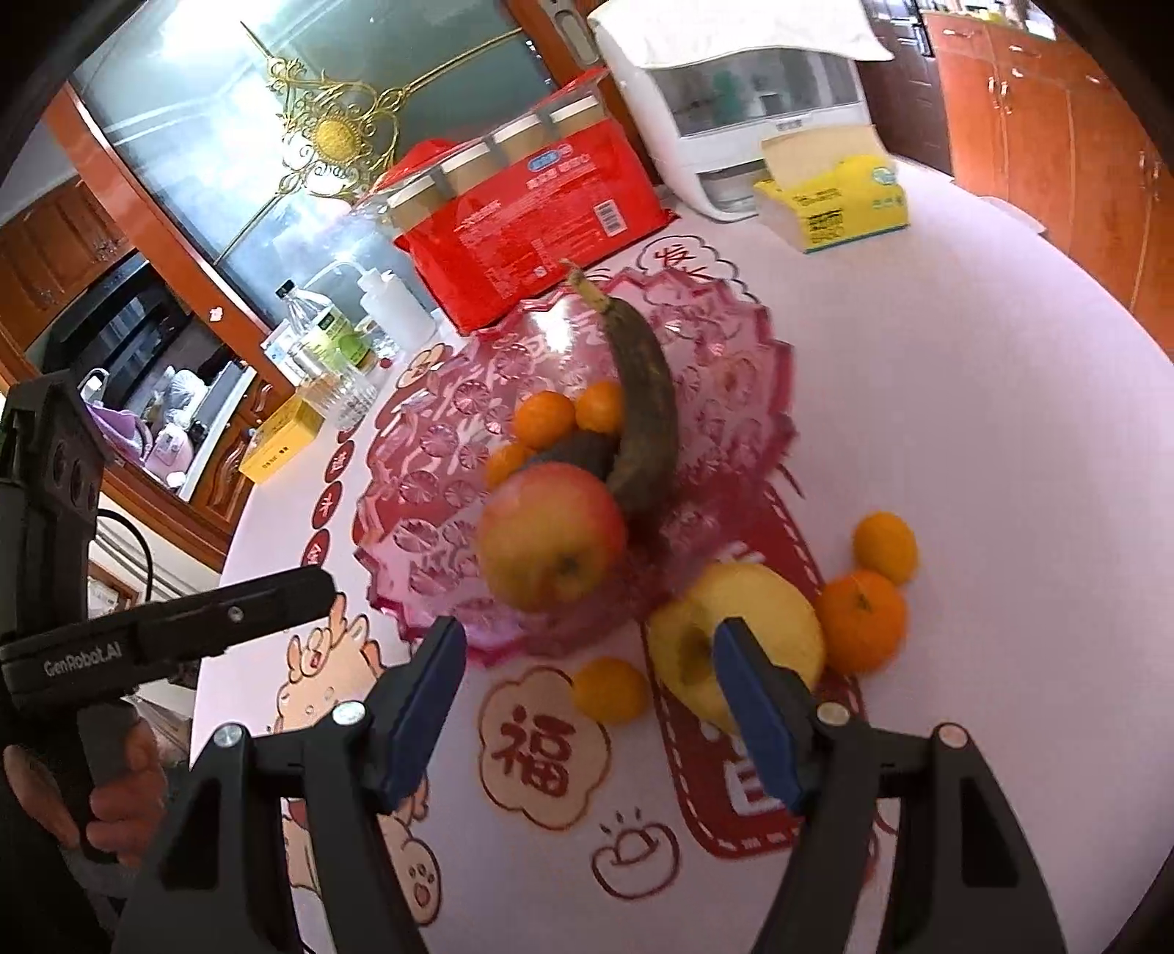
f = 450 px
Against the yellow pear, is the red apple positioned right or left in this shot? left
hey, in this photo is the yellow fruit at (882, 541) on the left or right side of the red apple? right
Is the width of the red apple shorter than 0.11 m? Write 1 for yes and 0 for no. 1
